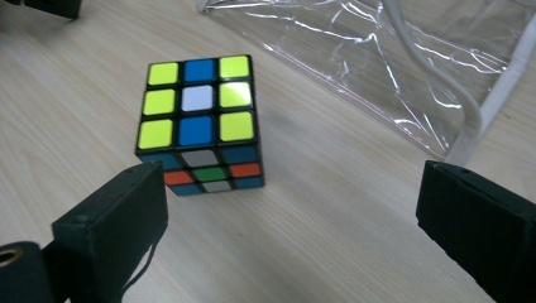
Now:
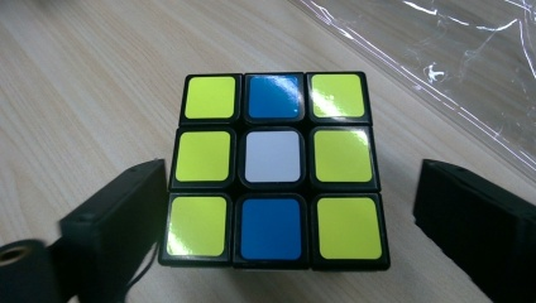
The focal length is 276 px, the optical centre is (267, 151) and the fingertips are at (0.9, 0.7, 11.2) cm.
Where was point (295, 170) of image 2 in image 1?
[209, 103]
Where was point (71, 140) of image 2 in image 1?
[70, 131]
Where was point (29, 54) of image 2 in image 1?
[34, 76]
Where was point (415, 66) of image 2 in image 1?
[319, 66]
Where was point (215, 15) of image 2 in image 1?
[174, 41]
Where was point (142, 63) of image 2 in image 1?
[121, 76]
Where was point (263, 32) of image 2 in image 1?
[209, 50]
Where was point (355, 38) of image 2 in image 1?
[275, 50]
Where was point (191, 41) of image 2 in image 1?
[158, 59]
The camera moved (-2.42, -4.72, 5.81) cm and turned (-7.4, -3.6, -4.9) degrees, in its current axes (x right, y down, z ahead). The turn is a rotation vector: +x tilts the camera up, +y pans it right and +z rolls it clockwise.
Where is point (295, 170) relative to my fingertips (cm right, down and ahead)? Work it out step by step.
Same point in image 1: (209, 103)
Lens distortion: small
With the camera's turn undone = (209, 103) rotated by (7.4, 3.6, 4.9) degrees = (231, 62)
Shift in y = 62 - 170 = -108 px
Pixels from centre = 62 - 151 = -89 px
Depth = (focal length * move down - pixels from centre * move ahead) / shift = (276 * (-4.72) - (-89) * 5.81) / (-108) = (-1302.72 - (-517.09)) / (-108) = -785.63 / (-108) = 7.3 cm
Right of the camera = (x - centre x) * depth / focal length = (295 - 267) * 7.3 / 276 = 0.7 cm
Down from the camera = (y - centre y) * depth / focal length = (170 - 151) * 7.3 / 276 = 0.5 cm
From the fingertips = (right, down, depth) - fingertips = (0.7, 0.5, 7.3) - (0.9, 0.7, 11.2) = (-0.2, -0.2, -3.9) cm
Would closing now pinch that exact spot? maybe
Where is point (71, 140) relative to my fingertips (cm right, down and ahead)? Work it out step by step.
Same point in image 1: (70, 131)
Lens distortion: small
With the camera's turn undone = (70, 131) rotated by (7.4, 3.6, 4.9) degrees = (95, 80)
Shift in y = 80 - 140 = -60 px
Pixels from centre = 80 - 151 = -71 px
Depth = (focal length * move down - pixels from centre * move ahead) / shift = (276 * (-4.72) - (-71) * 5.81) / (-60) = (-1302.72 - (-412.51)) / (-60) = -890.21 / (-60) = 14.8 cm
Right of the camera = (x - centre x) * depth / focal length = (71 - 267) * 14.8 / 276 = -10.5 cm
Down from the camera = (y - centre y) * depth / focal length = (140 - 151) * 14.8 / 276 = -0.6 cm
From the fingertips = (right, down, depth) - fingertips = (-10.5, -0.6, 14.8) - (0.9, 0.7, 11.2) = (-11.4, -1.3, 3.6) cm
Would closing now pinch that exact spot? no
